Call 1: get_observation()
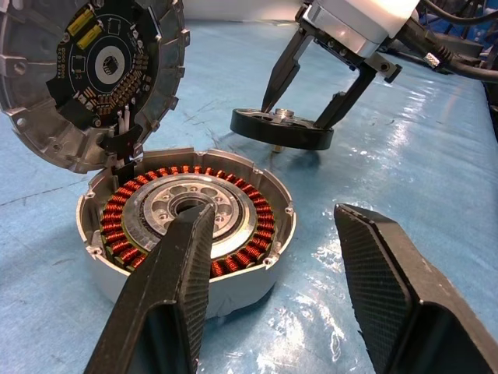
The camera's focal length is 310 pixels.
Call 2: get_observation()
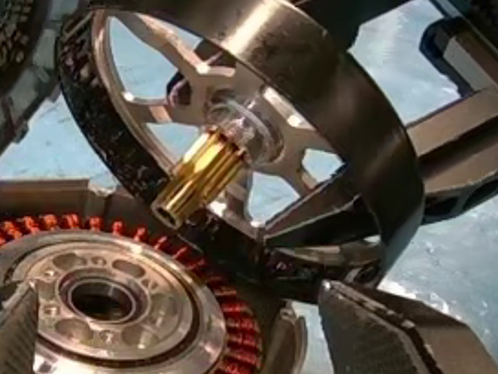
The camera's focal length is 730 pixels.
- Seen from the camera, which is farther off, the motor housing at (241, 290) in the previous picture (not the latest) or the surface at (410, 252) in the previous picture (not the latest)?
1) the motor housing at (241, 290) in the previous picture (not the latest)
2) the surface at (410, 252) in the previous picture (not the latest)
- 1
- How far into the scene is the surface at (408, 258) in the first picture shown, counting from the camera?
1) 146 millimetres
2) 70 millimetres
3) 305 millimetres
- 2
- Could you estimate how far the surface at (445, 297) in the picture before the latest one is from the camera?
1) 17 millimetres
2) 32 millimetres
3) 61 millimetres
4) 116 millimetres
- 3
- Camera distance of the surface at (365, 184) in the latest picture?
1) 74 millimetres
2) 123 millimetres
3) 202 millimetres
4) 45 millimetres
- 2
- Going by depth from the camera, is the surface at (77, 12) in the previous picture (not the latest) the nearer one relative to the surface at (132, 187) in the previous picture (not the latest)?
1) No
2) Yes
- 2
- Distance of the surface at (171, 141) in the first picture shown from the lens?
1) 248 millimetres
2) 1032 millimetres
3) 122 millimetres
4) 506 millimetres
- 1
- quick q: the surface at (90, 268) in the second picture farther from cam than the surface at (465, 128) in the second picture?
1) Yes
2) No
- 1
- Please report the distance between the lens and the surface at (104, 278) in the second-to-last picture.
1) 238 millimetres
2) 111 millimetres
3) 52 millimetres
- 2
